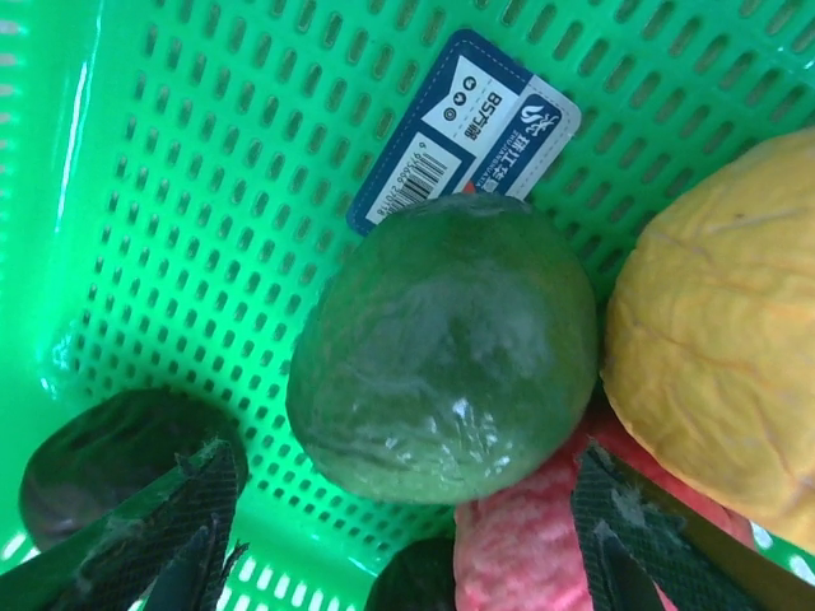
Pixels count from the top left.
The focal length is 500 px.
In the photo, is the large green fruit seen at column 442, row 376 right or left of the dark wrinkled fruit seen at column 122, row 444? right
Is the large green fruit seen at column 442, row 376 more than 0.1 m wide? no
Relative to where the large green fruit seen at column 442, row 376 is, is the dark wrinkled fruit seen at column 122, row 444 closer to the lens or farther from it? farther
